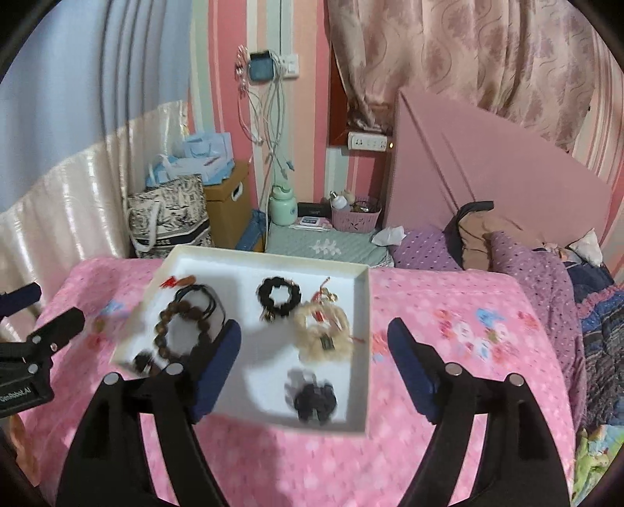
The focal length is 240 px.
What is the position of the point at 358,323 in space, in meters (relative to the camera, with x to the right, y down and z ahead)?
(0.062, 0.091, 0.314)

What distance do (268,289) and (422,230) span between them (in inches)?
29.12

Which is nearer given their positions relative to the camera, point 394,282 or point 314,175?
point 394,282

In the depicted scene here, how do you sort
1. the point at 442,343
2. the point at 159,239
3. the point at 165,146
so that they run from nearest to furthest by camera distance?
the point at 442,343
the point at 159,239
the point at 165,146

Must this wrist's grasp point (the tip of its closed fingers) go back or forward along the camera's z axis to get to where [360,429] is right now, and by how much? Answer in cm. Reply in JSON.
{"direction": "forward", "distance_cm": 6.6}

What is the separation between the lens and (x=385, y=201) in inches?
33.41

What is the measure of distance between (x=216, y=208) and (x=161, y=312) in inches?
20.06

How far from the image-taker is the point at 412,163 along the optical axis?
741mm

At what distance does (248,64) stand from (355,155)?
53.7cm

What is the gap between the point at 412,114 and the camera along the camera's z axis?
657 mm

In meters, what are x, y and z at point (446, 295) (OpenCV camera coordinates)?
(0.216, 0.063, 0.343)

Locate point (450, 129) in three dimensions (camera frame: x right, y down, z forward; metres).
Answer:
(0.493, -0.453, 0.669)

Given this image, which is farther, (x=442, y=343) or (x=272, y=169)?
(x=272, y=169)

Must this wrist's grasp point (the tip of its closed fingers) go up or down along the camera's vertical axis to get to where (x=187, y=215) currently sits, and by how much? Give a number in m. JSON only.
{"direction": "up", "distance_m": 0.146}

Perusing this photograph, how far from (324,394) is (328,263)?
189 mm

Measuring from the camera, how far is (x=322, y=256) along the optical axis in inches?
33.36

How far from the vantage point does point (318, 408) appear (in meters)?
0.22

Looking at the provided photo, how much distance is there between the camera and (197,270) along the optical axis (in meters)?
0.38

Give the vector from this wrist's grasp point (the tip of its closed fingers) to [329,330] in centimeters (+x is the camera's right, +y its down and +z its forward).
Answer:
(2.0, 5.7, 16.2)

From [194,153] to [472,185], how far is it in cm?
108.7

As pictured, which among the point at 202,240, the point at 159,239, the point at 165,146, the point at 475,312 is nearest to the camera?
the point at 475,312

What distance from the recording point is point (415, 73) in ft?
1.96

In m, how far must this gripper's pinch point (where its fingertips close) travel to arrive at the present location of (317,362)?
0.17

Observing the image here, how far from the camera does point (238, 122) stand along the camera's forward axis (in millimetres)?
790

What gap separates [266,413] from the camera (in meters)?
0.23

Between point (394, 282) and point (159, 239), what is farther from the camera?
point (159, 239)

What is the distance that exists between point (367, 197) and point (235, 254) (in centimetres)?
75.2
